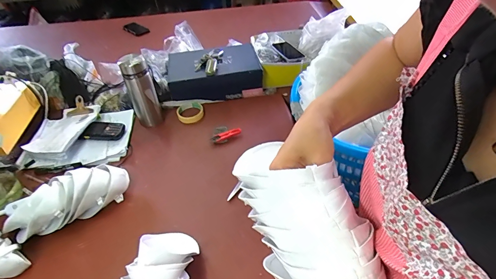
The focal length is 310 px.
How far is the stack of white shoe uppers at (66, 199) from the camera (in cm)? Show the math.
Opposite edges: (3, 224), (129, 175)
Physical size ≈ 33.1 cm
Size in the image = sqrt((129 - 3)^2 + (224 - 175)^2) = 135 px
Depth = focal length * physical size / size in the image = 310 * 33.1 / 135 = 76.0 cm
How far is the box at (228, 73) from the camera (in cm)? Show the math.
Opposite edges: (167, 80), (262, 67)
Physical size ≈ 35.1 cm
Size in the image = sqrt((262 - 167)^2 + (80 - 67)^2) = 96 px
Depth = focal length * physical size / size in the image = 310 * 35.1 / 96 = 113.3 cm
